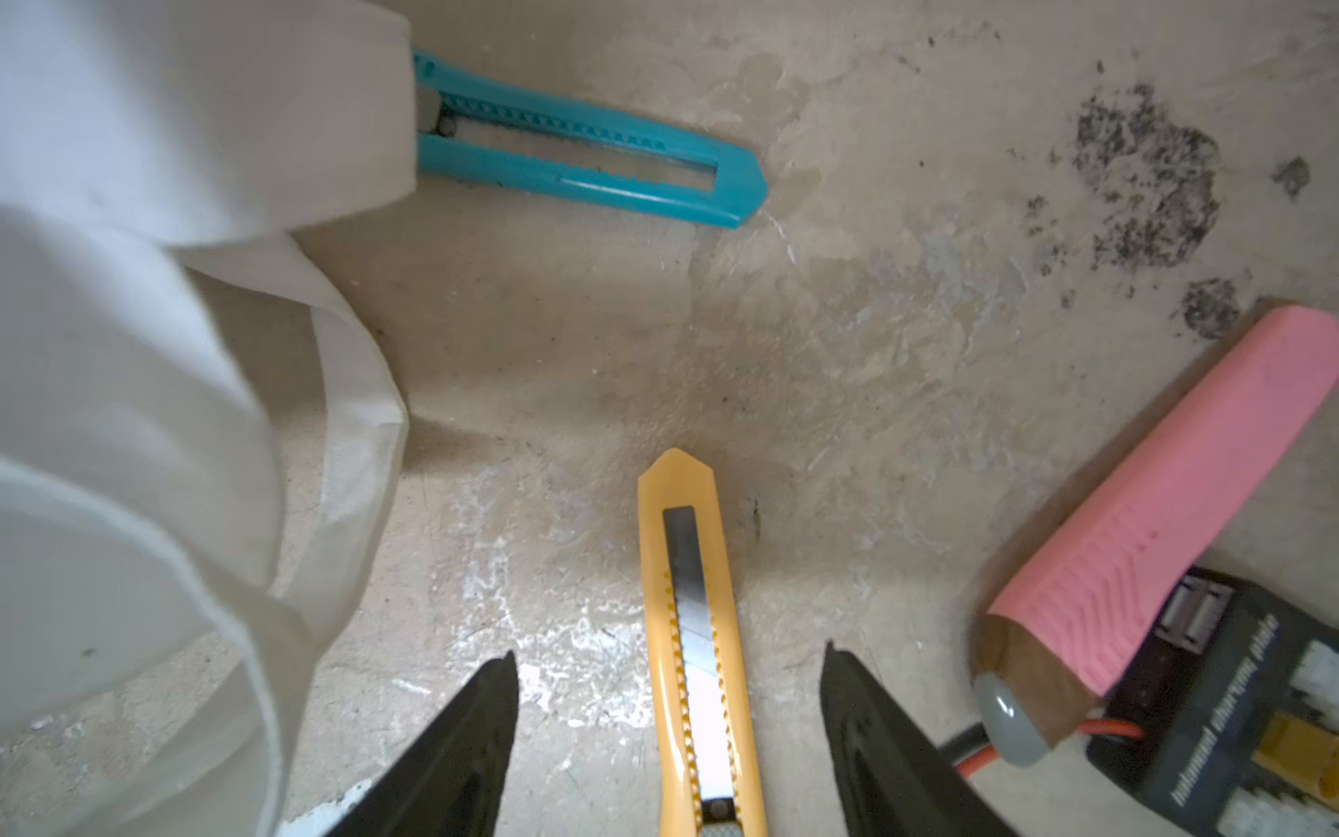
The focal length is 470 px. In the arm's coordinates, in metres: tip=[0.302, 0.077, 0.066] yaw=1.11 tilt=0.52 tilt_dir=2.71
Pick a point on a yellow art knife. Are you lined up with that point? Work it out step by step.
Yellow art knife: pixel (688, 551)
Where the gripper would land: (672, 611)
Gap right in the image: about 0.005 m
Gap up in the image: about 0.016 m
Image right, in the arm's axes = (cos(yaw), sin(yaw)) = (cos(1.11), sin(1.11)) = (0.445, 0.896)
Image up, in the arm's axes = (-sin(yaw), cos(yaw)) = (-0.896, 0.445)
Move = gap right * image right + gap up * image up = 0.005 * (0.445, 0.896) + 0.016 * (-0.896, 0.445) = (-0.012, 0.012) m
Target = tip + move = (0.302, 0.077) + (-0.012, 0.012) = (0.290, 0.089) m
Length of the move = sqrt((-0.012)^2 + 0.012^2) = 0.017 m
Lined up (within 0.02 m)? 0.017 < 0.02, so yes
